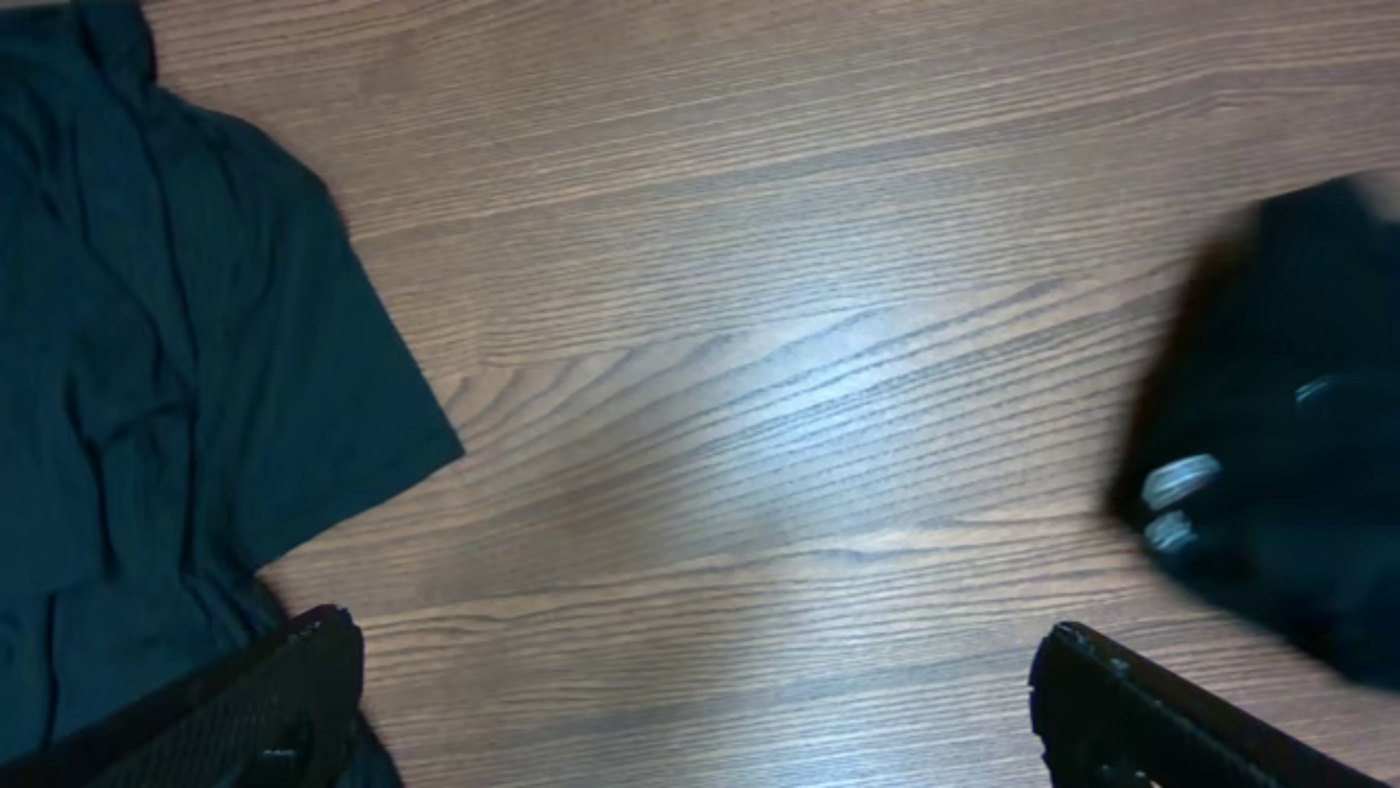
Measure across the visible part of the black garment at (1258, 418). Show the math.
Real size ≈ 20.6 cm
Opposite edges: (1258, 213), (1258, 620)
Apparent size = 620 − 213 = 407 px
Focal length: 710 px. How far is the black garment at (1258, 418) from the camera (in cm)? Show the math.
Depth = focal length × real size ÷ apparent size = 710 × 20.6 ÷ 407 = 35.9 cm
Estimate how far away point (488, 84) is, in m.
0.41
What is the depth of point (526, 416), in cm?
39.3
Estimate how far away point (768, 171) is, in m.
0.40
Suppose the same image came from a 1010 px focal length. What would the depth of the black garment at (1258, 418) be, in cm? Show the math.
Depth = focal length × real size ÷ apparent size = 1010 × 20.6 ÷ 407 = 51.1 cm
